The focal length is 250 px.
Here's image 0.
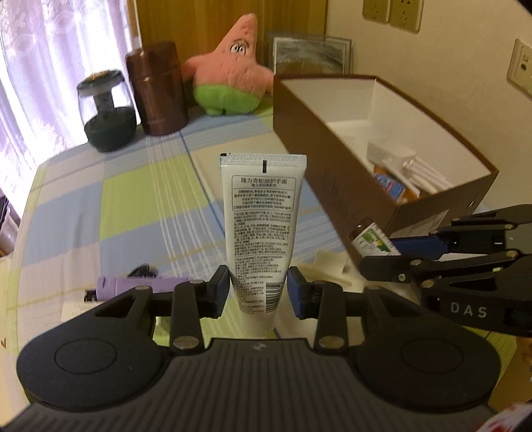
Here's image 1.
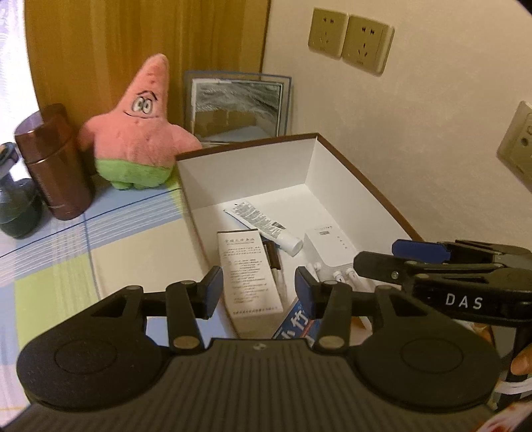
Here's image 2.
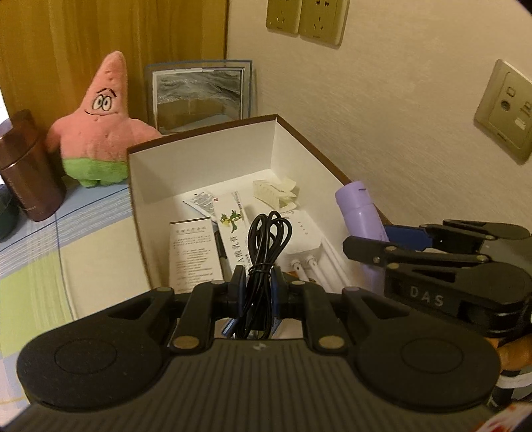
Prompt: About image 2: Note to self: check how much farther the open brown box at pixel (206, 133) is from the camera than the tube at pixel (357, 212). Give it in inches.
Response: 6.6 inches

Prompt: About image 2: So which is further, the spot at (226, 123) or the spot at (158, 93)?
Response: the spot at (158, 93)

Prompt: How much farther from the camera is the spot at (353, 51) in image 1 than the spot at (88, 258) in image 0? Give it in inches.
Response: 1.8 inches

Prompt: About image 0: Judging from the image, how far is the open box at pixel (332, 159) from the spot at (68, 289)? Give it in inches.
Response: 15.3 inches

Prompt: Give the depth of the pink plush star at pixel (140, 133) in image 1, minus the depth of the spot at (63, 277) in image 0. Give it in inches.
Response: 3.8 inches

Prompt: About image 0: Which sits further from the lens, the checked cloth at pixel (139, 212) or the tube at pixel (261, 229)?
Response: the checked cloth

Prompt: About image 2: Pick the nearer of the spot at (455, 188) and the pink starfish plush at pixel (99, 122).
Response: the spot at (455, 188)

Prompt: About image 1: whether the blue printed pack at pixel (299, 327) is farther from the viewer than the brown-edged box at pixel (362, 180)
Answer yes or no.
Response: no

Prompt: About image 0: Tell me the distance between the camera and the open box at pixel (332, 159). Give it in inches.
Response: 11.1 inches

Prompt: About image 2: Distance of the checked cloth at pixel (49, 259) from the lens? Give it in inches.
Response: 11.7 inches

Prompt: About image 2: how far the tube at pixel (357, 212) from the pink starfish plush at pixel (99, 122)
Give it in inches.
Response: 15.9 inches

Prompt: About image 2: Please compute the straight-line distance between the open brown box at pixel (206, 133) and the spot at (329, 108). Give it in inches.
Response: 7.9 inches

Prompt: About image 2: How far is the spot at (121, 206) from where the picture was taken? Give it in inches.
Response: 15.2 inches

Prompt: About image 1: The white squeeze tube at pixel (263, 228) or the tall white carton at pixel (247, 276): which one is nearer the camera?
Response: the tall white carton

